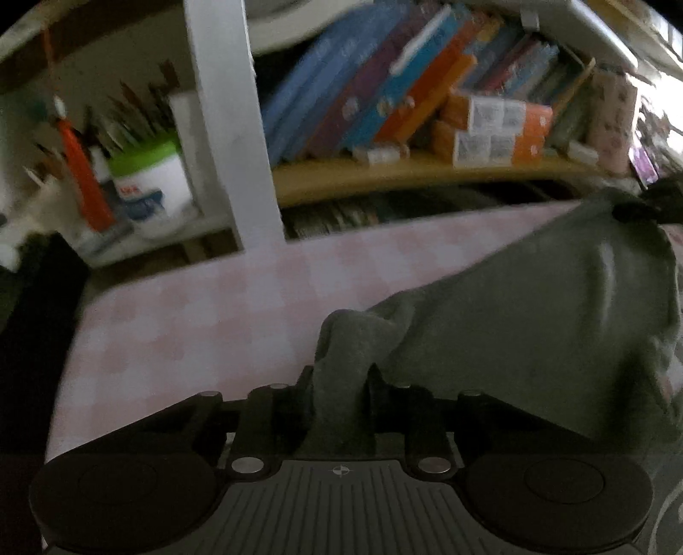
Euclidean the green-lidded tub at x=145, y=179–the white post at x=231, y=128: 0.129 meters.
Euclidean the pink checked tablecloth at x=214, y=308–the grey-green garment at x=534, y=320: 0.228 meters.
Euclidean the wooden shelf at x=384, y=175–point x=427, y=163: 0.057 meters.
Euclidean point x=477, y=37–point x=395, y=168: 0.215 meters.
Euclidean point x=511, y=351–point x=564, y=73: 0.458 meters.
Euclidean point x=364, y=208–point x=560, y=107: 0.361 meters.
